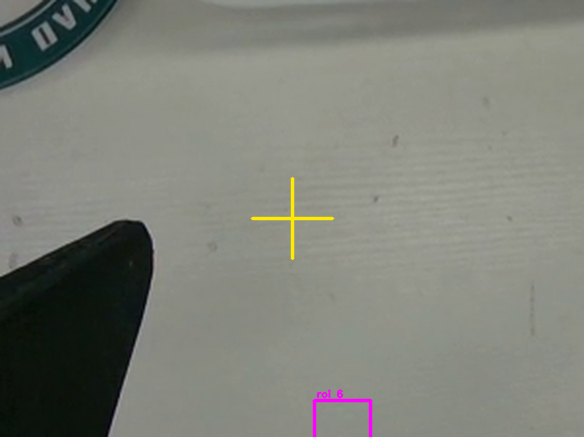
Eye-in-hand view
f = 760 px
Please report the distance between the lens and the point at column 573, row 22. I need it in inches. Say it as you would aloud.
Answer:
fifteen inches
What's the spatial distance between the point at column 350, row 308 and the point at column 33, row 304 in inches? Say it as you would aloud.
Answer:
twelve inches
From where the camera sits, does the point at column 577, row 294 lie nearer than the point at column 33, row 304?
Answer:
no
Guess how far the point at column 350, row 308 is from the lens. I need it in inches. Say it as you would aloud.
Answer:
sixteen inches
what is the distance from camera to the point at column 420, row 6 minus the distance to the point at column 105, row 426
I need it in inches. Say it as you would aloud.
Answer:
nine inches
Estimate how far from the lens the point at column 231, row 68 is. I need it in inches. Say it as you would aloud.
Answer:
fifteen inches
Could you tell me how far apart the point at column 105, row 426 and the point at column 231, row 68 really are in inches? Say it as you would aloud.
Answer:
ten inches
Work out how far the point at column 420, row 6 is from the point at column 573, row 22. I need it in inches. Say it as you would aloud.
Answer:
three inches
